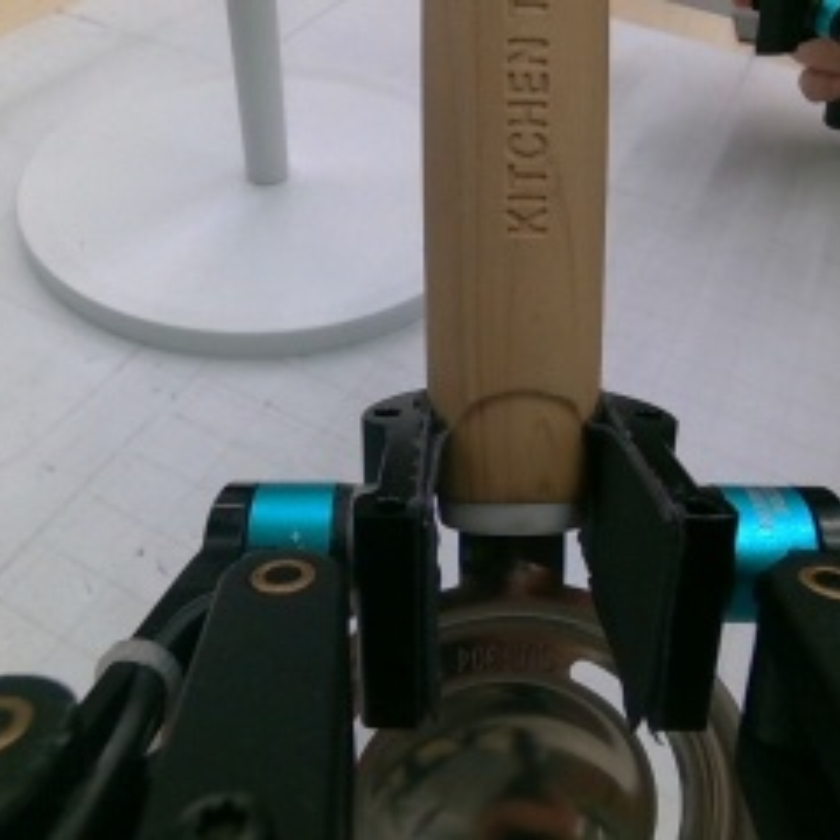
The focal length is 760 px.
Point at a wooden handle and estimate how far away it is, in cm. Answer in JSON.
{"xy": [512, 225], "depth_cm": 9.4}
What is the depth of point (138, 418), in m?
0.262
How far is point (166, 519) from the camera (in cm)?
23.7
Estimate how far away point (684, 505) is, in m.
0.077
